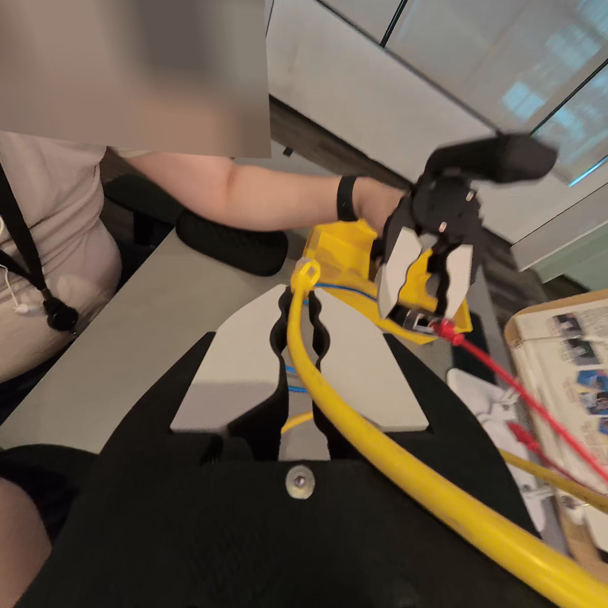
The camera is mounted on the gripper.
**Question:** Let me know the depth of point (1, 525). (Unit: centimetres)
**Answer:** About 17.1 cm.

**Question:** Let me know the depth of point (114, 344). (Unit: centimetres)
**Answer:** About 30.1 cm.

**Question:** Let me know the depth of point (481, 30). (Unit: centimetres)
**Answer:** About 191.8 cm.

